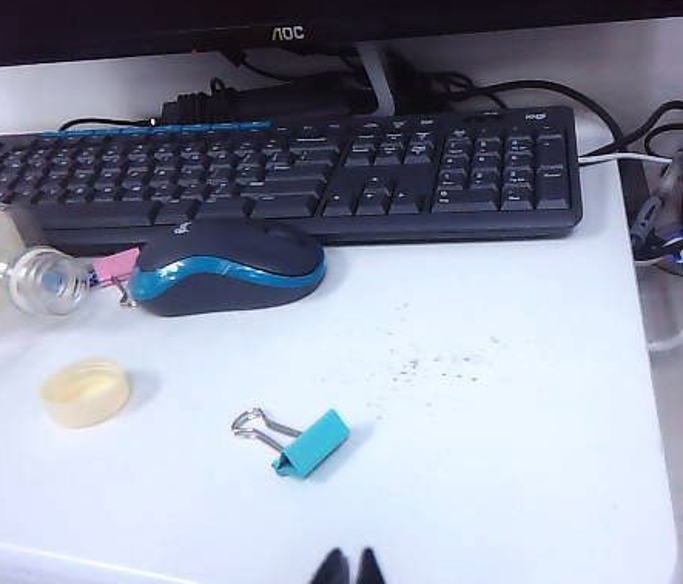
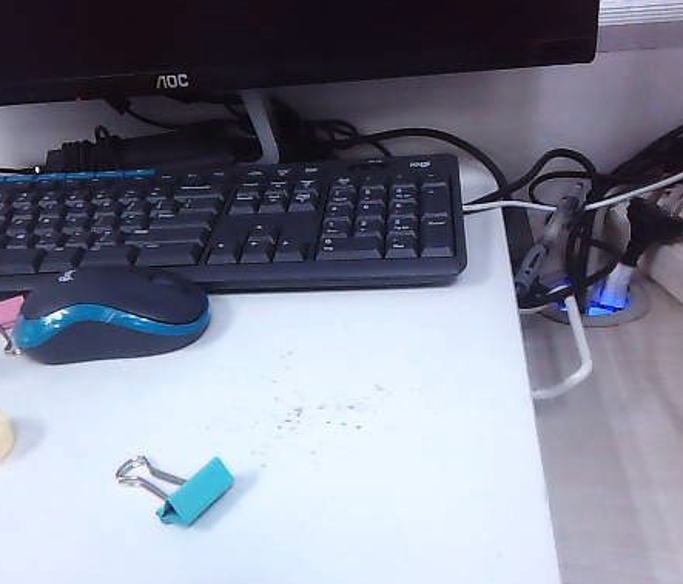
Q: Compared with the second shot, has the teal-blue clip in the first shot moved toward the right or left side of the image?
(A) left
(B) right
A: (B) right
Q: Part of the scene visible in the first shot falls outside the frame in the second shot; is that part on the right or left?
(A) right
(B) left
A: (B) left
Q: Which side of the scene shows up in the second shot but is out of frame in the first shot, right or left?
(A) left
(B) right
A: (B) right
